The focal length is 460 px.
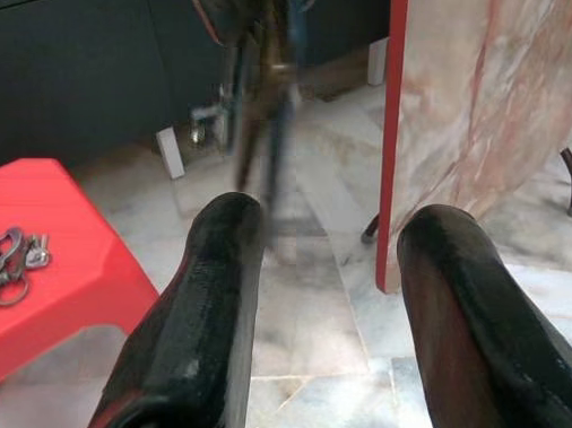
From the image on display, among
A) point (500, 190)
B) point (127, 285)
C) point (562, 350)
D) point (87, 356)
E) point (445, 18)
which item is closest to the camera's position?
point (562, 350)

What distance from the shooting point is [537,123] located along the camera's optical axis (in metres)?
0.700

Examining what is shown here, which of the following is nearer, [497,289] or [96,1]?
[497,289]

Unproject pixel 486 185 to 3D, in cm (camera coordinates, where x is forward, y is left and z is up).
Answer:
(69.3, -30.6, 4.4)

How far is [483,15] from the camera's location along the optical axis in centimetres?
44.8

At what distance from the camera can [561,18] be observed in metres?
0.564

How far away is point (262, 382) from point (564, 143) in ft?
2.336

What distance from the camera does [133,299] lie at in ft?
1.782

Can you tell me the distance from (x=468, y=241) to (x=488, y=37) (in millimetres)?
476

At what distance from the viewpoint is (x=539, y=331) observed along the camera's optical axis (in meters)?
0.062

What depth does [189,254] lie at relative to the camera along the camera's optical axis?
0.258ft

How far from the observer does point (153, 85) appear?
3.092 ft

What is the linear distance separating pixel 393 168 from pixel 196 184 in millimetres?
834

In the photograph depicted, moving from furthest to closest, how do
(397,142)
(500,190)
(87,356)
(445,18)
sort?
1. (87,356)
2. (500,190)
3. (397,142)
4. (445,18)

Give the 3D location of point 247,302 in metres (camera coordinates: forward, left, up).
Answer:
(0.075, 0.006, -0.014)

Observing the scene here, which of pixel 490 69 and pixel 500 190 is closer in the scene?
pixel 490 69

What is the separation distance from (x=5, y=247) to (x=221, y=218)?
1.716 feet

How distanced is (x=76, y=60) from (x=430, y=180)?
0.670m

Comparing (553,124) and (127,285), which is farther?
(553,124)

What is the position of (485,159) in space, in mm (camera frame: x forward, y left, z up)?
(637, -280, 77)

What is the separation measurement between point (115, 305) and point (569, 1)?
0.658 metres

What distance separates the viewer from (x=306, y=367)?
852mm

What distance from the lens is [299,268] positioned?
1020 millimetres
